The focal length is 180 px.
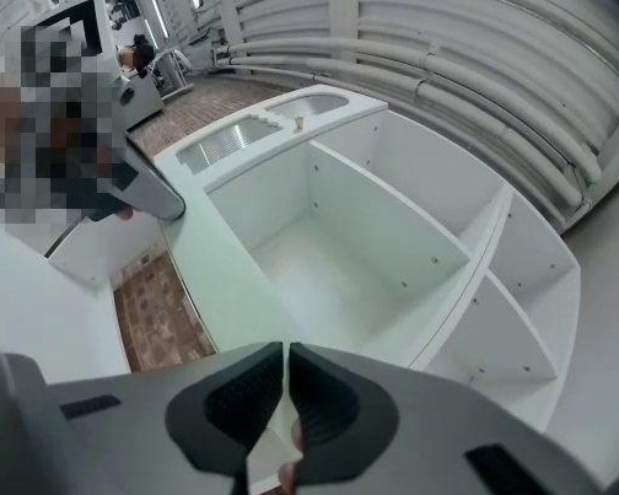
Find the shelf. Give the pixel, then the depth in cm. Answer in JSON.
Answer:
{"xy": [330, 267], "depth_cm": 49.6}

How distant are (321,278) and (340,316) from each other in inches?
4.27

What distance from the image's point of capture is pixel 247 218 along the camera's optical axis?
42.5 centimetres

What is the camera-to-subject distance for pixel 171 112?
1455 mm

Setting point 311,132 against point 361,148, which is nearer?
point 311,132

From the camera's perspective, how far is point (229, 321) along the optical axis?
117mm

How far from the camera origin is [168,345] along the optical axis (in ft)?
1.445

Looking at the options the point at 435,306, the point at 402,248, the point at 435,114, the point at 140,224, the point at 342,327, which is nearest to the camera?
the point at 435,306

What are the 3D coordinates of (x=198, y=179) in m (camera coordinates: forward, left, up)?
(0.308, 0.210, 0.133)

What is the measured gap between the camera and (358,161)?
1.931ft

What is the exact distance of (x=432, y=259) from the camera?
0.998ft

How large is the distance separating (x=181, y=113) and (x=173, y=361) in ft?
7.017

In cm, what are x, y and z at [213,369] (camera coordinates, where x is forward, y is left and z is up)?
(6.6, 4.1, -5.4)

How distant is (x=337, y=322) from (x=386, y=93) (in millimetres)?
1385

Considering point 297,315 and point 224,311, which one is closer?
point 224,311

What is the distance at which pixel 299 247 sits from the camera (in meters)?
0.528

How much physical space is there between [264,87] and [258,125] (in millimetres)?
1708

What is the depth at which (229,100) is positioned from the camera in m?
1.386
